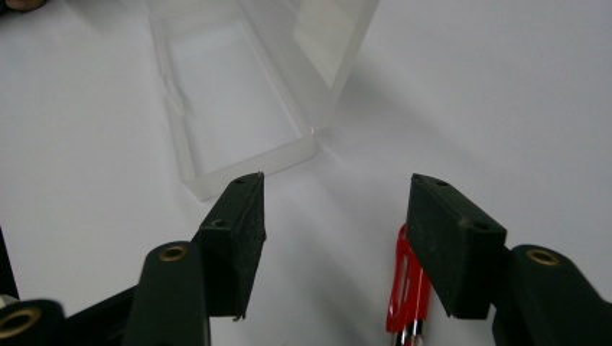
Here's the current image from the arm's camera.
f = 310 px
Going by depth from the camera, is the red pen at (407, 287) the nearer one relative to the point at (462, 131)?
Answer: Yes
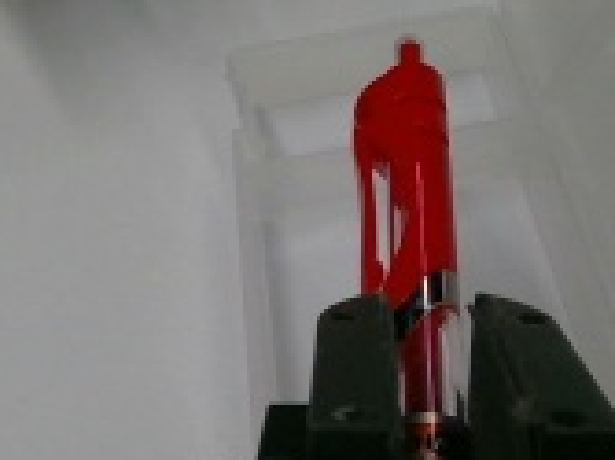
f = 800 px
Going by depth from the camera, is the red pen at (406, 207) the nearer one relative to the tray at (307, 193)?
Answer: Yes
